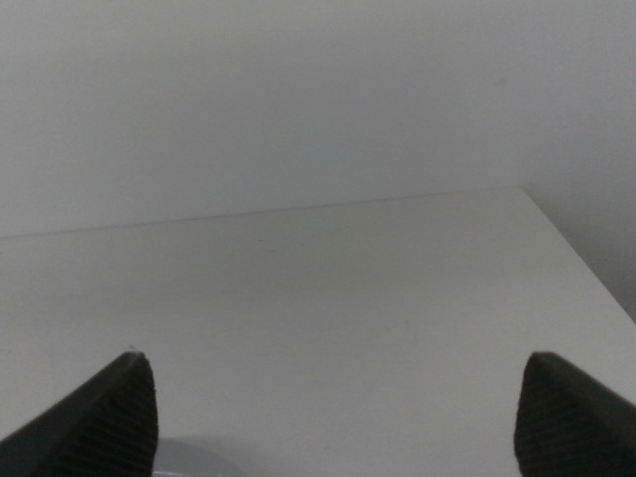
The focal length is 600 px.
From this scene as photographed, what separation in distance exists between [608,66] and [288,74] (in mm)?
314

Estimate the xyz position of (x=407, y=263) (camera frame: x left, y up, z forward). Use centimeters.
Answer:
(-7.9, -2.2, 53.2)

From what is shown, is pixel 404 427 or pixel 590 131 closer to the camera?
pixel 404 427

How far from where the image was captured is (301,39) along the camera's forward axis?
0.571 meters

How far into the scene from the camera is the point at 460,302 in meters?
0.469

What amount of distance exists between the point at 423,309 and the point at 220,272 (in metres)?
0.190

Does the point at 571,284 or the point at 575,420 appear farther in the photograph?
the point at 571,284

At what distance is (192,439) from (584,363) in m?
0.253

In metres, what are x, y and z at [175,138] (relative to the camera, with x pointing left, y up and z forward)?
(0.145, 0.102, 0.607)

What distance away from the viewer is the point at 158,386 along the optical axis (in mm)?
404

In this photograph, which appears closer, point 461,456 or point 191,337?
point 461,456

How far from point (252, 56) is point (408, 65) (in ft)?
0.499

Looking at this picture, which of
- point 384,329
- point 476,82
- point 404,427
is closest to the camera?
point 404,427

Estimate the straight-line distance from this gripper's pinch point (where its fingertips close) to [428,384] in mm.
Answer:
283

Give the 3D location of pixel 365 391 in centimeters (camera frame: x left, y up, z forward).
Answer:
(-3.0, -9.8, 38.5)

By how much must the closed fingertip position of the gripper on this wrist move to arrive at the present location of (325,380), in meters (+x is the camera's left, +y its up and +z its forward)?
(-0.002, -0.062, 0.278)

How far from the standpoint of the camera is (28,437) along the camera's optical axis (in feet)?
0.272

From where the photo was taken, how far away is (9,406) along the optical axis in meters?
0.395

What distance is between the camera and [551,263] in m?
0.514

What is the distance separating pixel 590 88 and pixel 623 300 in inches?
10.33

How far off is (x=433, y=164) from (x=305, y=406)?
342 mm

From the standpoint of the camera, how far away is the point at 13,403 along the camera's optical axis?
15.66 inches

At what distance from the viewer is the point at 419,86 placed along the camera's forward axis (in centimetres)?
59.8

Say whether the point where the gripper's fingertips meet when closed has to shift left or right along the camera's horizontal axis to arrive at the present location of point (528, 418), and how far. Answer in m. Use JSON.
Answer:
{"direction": "right", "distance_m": 0.037}

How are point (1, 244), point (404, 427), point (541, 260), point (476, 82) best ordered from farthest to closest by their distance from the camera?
point (1, 244) → point (476, 82) → point (541, 260) → point (404, 427)

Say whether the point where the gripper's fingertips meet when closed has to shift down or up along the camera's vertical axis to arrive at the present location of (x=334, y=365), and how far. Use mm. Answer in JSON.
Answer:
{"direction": "down", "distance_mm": 54}

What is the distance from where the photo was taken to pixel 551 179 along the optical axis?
649 millimetres
